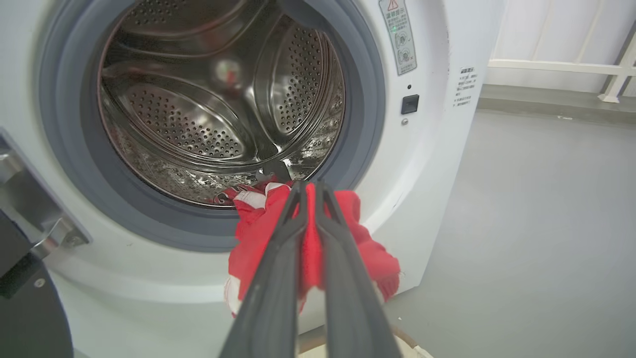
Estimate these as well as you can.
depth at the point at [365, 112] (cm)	29
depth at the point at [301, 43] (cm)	59
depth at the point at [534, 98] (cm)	148
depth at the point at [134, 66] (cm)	50
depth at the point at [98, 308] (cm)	29
